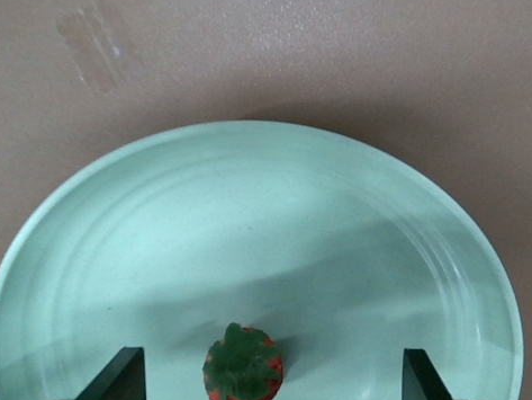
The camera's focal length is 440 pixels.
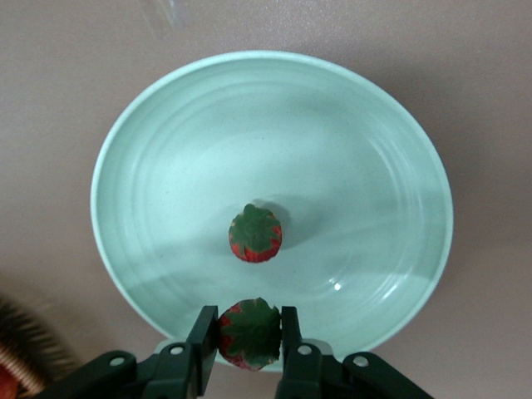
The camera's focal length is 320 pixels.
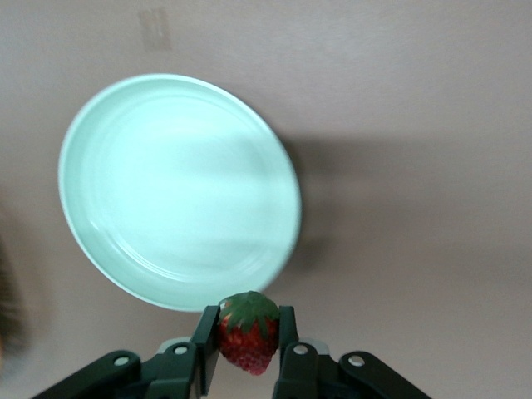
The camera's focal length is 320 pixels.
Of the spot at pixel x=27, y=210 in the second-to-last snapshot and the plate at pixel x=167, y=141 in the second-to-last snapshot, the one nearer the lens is the plate at pixel x=167, y=141 in the second-to-last snapshot.
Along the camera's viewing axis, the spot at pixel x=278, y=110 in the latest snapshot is 250 mm out.
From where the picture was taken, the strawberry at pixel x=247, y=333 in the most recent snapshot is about 135 mm away.
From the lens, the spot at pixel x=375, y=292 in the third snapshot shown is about 286 mm away.
